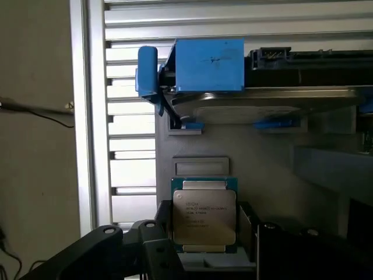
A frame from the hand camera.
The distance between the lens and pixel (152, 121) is 24.7 centimetres.
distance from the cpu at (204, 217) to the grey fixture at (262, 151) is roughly 12.2 centimetres
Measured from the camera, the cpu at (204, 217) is 14.3 centimetres away.
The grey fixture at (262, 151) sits 23.8 centimetres from the camera.
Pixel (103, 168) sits 25.1 centimetres from the camera.
